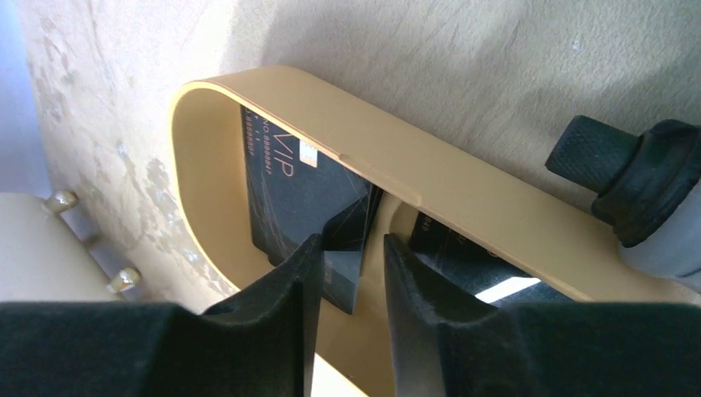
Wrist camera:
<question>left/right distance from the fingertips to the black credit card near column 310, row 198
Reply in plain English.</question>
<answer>The TCP must translate sideways to align with the black credit card near column 310, row 198, by 17 mm left.</answer>
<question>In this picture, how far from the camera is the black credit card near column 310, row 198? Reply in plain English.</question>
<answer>The camera sees the black credit card near column 310, row 198 at a depth of 146 mm.</answer>
